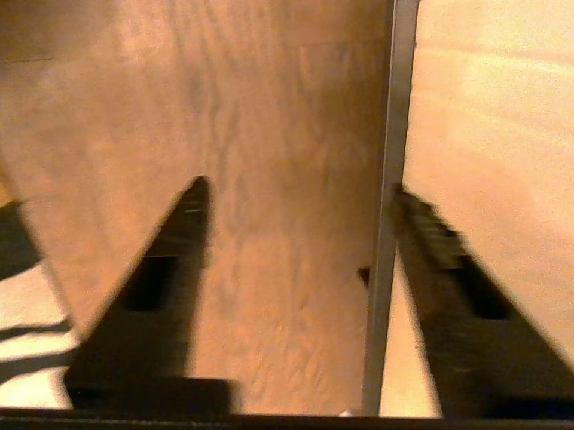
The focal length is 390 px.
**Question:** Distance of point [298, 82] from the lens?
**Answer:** 17.8 in from the camera.

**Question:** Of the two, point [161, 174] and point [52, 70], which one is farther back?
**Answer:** Looks like point [161, 174].

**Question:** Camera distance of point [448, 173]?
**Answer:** 13.2 in.

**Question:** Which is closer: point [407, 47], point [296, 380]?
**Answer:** That's point [407, 47].

